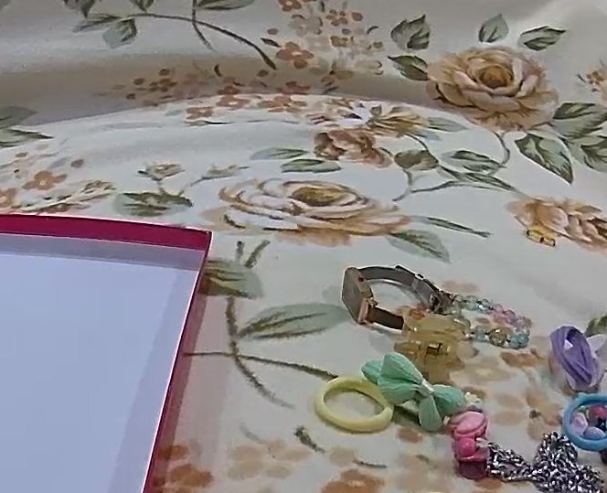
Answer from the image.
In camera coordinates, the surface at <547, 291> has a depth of 400 millimeters.
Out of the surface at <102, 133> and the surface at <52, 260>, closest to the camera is the surface at <52, 260>.
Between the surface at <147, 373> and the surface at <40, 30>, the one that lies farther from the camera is the surface at <40, 30>.
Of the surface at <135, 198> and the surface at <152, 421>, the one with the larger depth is the surface at <135, 198>.
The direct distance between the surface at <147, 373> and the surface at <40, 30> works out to 462 millimeters.
